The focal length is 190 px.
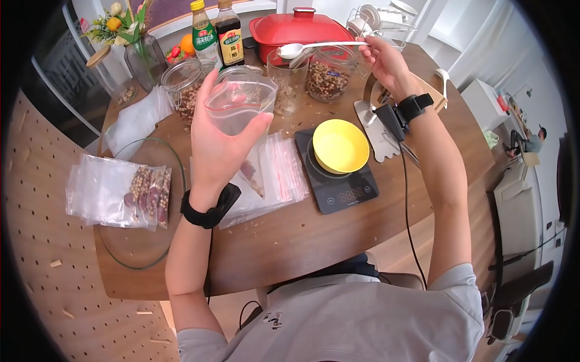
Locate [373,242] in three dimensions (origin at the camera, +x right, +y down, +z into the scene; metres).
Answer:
(0.186, 0.138, 0.366)

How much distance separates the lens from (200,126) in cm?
18.0

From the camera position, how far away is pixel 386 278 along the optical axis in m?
0.515

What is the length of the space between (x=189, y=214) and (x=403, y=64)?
1.298 feet

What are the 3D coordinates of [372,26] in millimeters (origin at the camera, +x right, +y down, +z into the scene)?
(294, -543, 430)

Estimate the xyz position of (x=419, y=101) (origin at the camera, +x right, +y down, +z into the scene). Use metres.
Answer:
(0.209, -0.128, 0.223)

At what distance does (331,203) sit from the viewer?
1.199 ft

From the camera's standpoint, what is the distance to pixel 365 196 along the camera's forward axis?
379 millimetres

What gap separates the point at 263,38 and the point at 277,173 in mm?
386

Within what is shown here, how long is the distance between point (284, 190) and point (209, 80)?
0.802 feet

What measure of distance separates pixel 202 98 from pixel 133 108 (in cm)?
47.3

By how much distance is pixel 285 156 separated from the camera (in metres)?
0.385

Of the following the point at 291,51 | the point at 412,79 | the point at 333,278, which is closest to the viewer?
the point at 412,79

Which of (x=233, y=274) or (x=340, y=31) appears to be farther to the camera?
(x=340, y=31)

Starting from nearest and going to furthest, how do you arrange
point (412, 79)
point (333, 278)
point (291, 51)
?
1. point (412, 79)
2. point (291, 51)
3. point (333, 278)

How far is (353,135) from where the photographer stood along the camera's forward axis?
370 millimetres

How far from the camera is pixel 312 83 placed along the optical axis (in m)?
0.417

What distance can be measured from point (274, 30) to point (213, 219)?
0.518m

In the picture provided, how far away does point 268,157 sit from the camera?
36.7 centimetres

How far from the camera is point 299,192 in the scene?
37.5 centimetres

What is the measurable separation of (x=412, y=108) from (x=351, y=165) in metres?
0.181

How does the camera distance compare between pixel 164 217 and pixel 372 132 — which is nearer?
pixel 164 217
